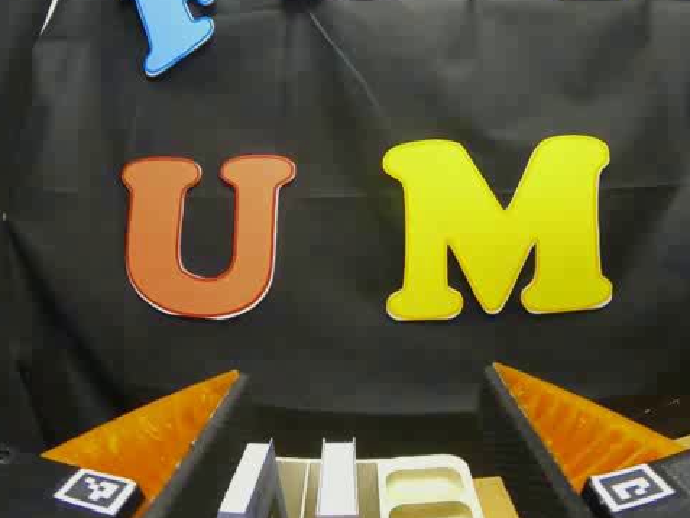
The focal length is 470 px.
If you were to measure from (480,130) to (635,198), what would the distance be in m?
0.264

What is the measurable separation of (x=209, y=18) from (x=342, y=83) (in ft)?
0.999

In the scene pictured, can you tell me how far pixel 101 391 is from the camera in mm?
706

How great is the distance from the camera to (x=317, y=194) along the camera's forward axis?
0.650 meters

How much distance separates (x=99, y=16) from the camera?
700mm

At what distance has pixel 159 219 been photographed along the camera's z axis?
0.675 meters

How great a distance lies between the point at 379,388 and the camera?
64.5cm

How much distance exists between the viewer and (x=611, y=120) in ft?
1.869

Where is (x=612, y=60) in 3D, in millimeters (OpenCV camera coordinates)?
(421, -337, 563)

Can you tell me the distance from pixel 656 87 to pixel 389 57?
1.430 feet

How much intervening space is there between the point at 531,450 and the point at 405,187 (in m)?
0.553

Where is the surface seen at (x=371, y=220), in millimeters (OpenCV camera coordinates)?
(36, -60, 637)

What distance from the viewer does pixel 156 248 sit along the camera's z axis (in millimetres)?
676

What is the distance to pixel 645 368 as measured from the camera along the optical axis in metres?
0.598

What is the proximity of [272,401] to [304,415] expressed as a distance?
5.3cm

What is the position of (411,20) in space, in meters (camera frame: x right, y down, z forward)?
(0.104, -0.431, 0.638)

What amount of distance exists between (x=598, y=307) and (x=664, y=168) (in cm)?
26.0

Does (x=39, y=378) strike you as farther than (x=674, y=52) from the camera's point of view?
Yes

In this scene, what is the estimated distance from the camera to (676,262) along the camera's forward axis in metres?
0.565
